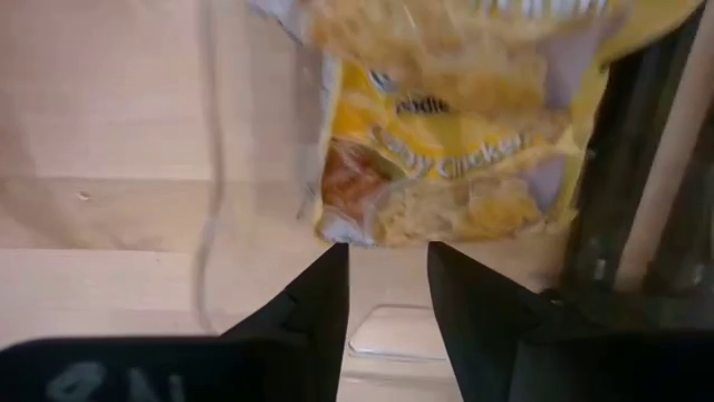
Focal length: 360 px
In camera coordinates, pixel (664,98) has a depth of 180 millimetres.
The distance of pixel (664,98) from pixel (256,185) is about 218 millimetres.
The camera's distance to pixel (256,185) comes out to 211 millimetres.
The camera is separated from pixel (79,161) by 208 millimetres.
From the viewpoint of this photo, pixel (52,34) is 183 millimetres away.
